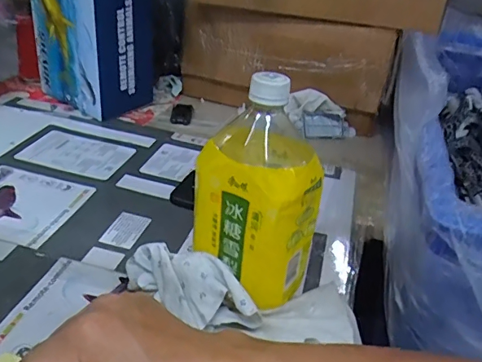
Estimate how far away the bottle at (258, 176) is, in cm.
40.0
